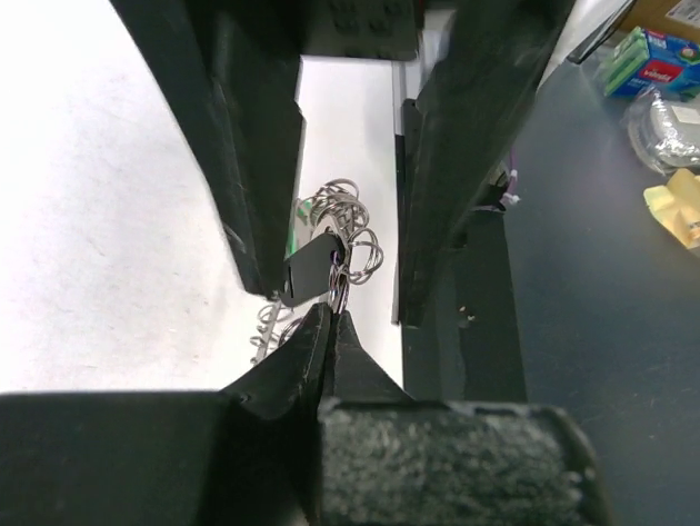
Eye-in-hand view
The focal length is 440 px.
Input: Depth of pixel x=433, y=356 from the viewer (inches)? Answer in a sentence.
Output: In this image, the depth of pixel x=433, y=356 is roughly 17.1 inches.
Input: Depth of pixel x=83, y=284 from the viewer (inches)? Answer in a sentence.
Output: In this image, the depth of pixel x=83, y=284 is roughly 15.1 inches.
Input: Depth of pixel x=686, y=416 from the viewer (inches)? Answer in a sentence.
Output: In this image, the depth of pixel x=686, y=416 is roughly 18.8 inches.
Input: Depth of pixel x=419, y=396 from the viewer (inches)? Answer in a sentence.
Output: In this image, the depth of pixel x=419, y=396 is roughly 16.3 inches.
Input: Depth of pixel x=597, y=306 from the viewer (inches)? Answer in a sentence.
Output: In this image, the depth of pixel x=597, y=306 is roughly 19.9 inches.
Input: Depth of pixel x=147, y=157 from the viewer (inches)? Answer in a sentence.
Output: In this image, the depth of pixel x=147, y=157 is roughly 17.5 inches.
